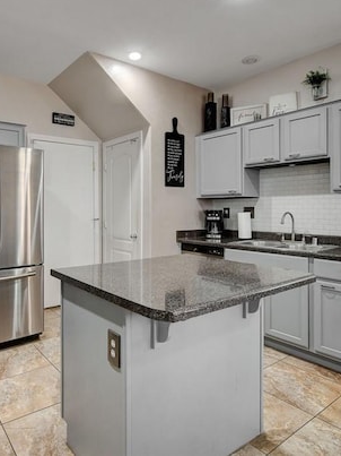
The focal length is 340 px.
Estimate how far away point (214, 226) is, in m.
4.109
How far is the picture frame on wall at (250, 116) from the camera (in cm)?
376.2
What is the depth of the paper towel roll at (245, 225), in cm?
380.1
